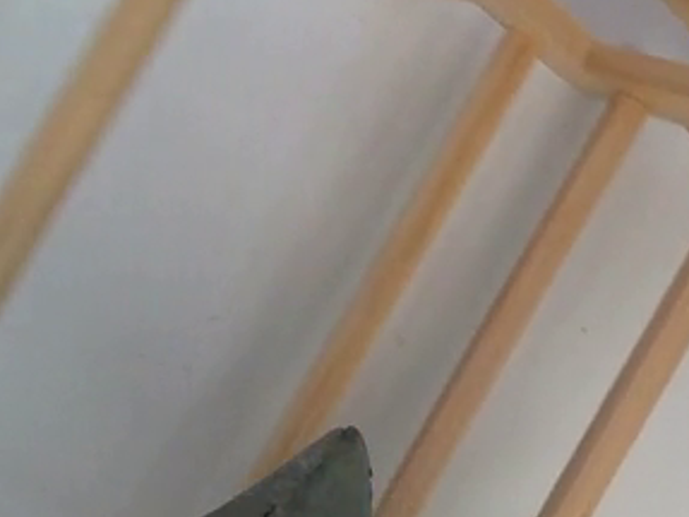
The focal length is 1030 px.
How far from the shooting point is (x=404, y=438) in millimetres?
414

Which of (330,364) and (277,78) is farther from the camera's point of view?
(277,78)

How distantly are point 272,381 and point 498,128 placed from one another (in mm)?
135

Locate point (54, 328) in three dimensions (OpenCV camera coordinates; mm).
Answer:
(-111, 29, 447)

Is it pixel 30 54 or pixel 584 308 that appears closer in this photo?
pixel 584 308

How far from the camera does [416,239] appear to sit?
0.38 meters

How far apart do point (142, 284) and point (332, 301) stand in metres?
0.07

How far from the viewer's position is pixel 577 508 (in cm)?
31.2

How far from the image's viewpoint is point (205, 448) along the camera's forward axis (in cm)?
43.1

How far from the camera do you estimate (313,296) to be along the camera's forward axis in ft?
1.40

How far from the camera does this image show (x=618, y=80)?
1.181ft

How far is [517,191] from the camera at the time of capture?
1.358 ft

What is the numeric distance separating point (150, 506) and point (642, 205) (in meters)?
0.23

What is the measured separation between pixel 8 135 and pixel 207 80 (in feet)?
0.27

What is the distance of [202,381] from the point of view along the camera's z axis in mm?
433

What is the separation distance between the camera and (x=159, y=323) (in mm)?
439

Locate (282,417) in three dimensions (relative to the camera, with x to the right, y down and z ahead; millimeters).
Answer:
(-21, 59, 393)

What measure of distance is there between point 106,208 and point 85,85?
13.6 cm

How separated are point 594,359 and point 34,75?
0.821 ft

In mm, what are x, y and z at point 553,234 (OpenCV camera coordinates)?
(75, -9, 367)
